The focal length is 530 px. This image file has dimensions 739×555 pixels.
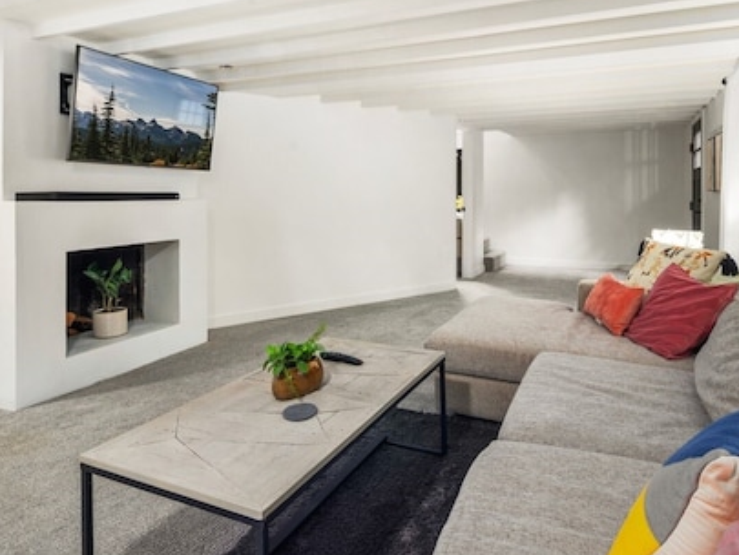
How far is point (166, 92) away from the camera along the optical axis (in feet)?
12.2

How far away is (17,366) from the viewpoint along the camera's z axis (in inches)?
121

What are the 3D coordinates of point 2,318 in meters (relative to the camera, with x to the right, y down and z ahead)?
(-2.07, 0.22, 3.13)

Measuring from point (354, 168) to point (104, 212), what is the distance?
2.87m

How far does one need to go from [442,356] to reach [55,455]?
6.00ft

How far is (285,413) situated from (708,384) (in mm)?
1456

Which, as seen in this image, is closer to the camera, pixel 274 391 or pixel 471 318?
pixel 274 391

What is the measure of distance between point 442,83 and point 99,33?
250 centimetres

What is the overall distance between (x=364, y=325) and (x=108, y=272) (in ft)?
7.07

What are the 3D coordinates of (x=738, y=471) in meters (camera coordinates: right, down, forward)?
(0.58, 0.30, 0.83)

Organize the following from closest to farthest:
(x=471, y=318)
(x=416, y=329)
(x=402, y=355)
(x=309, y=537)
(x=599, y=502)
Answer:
(x=599, y=502), (x=309, y=537), (x=402, y=355), (x=471, y=318), (x=416, y=329)

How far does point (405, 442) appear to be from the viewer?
8.55ft

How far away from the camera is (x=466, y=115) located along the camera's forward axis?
20.8ft

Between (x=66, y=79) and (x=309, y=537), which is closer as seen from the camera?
(x=309, y=537)

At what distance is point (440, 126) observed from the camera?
20.9 feet

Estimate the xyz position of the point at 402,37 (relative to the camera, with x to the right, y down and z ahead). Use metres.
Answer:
(0.20, -1.45, 3.14)

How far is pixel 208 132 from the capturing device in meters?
4.11

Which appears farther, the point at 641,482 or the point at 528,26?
the point at 528,26

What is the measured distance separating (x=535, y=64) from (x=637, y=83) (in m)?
1.20

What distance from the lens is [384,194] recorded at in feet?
19.8

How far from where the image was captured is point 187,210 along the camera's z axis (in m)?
4.10

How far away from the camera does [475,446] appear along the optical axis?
2531mm

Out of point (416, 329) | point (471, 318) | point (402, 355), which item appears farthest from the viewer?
point (416, 329)
